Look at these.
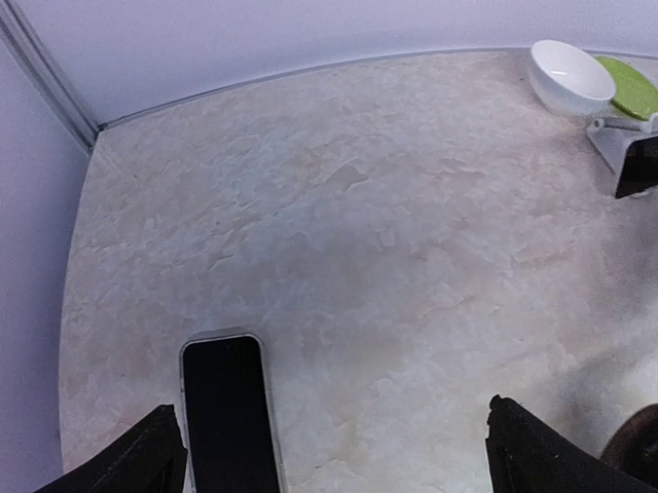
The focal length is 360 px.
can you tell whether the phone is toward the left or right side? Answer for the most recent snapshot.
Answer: left
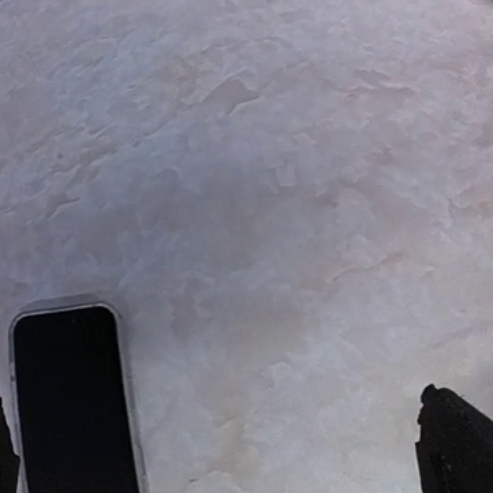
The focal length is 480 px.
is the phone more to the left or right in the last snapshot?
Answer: left
